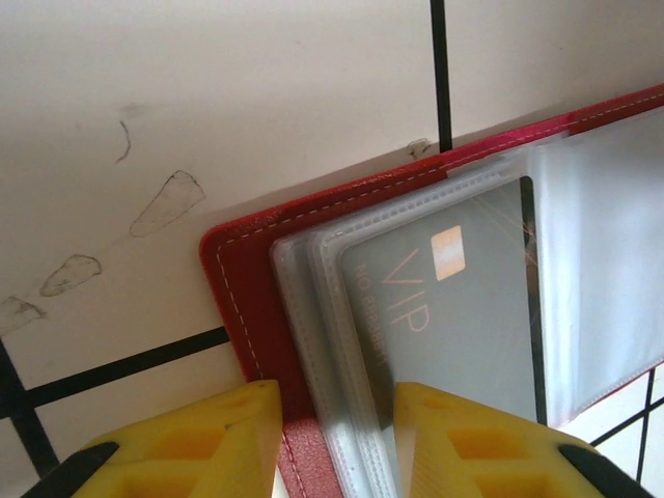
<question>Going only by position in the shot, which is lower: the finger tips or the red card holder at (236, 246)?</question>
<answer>the finger tips</answer>
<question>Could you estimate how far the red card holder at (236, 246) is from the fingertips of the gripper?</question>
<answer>4.2 cm</answer>
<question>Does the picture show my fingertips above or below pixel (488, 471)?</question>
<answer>above</answer>
